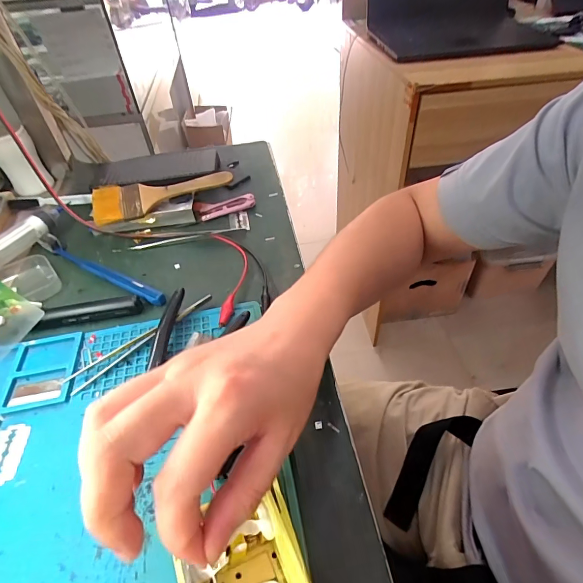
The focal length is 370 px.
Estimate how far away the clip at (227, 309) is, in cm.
33.6
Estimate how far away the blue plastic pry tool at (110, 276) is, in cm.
38.7
